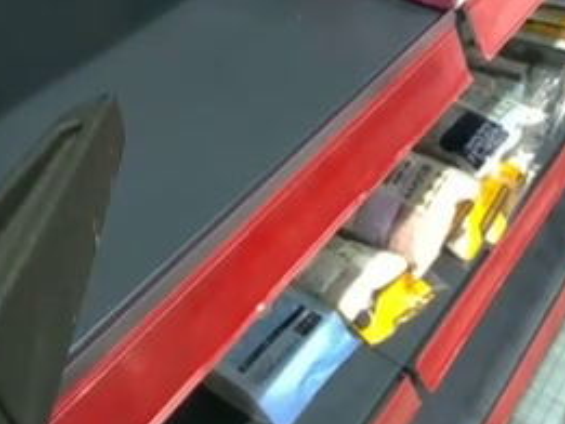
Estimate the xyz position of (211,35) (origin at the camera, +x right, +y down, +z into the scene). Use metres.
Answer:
(-0.038, -0.095, 0.381)

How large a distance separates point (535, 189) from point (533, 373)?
1.295ft

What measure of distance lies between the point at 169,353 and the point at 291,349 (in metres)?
0.39

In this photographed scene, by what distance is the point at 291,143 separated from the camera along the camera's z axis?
31.2 cm

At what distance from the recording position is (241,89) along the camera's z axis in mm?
343

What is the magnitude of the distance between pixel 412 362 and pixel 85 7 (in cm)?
44.7

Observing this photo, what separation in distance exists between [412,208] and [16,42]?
1.470ft

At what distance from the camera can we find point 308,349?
655 mm

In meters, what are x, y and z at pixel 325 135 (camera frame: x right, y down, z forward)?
(0.020, -0.034, 0.315)

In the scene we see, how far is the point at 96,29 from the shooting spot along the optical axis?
1.302 feet

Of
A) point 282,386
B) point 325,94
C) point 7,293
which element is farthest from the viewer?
point 282,386

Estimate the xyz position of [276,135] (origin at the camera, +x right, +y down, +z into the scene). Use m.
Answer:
(-0.002, -0.034, 0.317)

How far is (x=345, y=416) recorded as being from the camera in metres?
0.65

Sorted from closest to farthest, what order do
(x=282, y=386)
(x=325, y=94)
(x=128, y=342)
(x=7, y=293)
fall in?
(x=7, y=293), (x=128, y=342), (x=325, y=94), (x=282, y=386)

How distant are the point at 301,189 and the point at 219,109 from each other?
0.06m

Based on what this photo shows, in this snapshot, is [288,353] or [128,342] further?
[288,353]

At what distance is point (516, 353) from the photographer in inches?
41.65

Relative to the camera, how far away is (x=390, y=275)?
71.3 centimetres

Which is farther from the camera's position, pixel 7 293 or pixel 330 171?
pixel 330 171

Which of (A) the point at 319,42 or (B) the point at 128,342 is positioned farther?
(A) the point at 319,42

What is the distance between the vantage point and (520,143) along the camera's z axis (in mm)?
787

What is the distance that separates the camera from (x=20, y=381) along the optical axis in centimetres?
9.4

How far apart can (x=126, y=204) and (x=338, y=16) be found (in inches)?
6.55
